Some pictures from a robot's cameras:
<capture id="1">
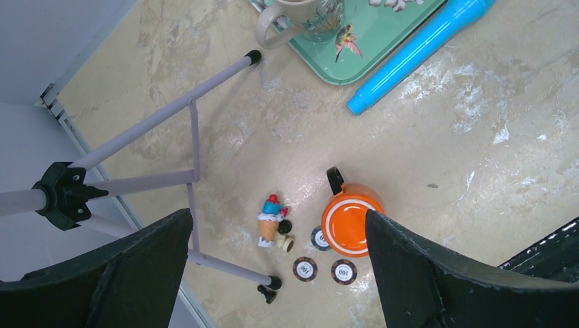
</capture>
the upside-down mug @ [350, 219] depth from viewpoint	0.365 meters
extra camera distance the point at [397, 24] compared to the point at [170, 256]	0.299 meters
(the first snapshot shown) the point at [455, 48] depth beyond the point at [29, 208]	0.163 meters
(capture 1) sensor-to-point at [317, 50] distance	0.446 meters
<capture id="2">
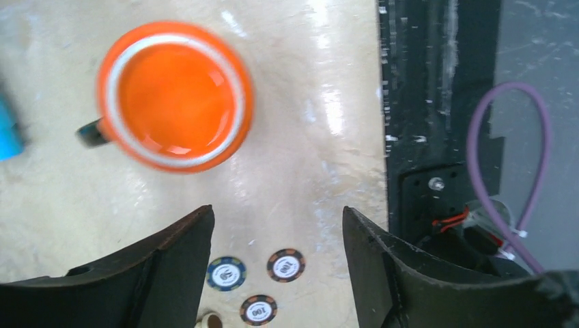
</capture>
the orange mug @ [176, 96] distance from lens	0.161 meters
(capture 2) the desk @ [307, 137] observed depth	0.265 meters
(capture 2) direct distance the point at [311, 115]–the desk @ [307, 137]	0.020 meters
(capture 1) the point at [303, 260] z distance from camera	0.468 meters
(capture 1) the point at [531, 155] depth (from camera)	0.389 meters
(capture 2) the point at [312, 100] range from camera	0.255 meters
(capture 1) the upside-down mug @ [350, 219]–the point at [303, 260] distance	0.143 meters
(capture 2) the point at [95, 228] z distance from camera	0.254 meters
